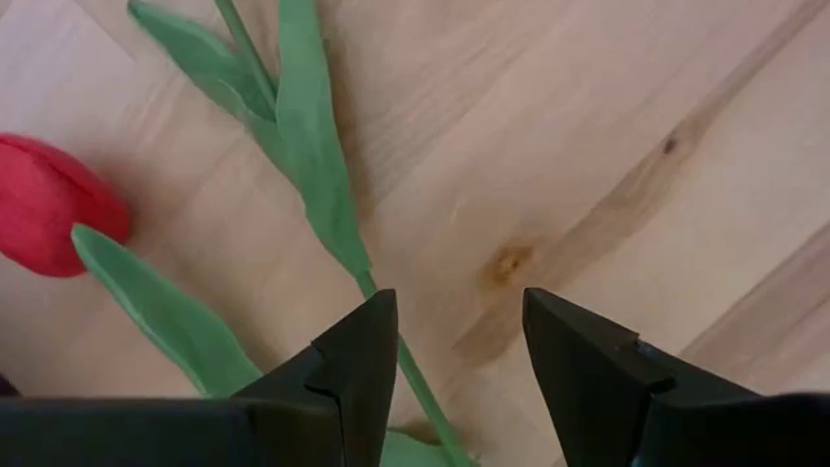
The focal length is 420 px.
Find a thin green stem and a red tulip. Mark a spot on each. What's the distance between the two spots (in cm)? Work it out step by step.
Thin green stem: at (413, 374), depth ≈ 13.5 cm
Red tulip: at (46, 205), depth ≈ 12.4 cm
Offset across the image ≈ 12.2 cm
Depth offset = 13.5 − 12.4 = 1.1 cm
Distance = √(offset across the image² + depth offset²) = √(12.2² + 1.1²) = 12.2 cm
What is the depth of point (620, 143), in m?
0.125
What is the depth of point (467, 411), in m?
0.138
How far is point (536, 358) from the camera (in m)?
0.095
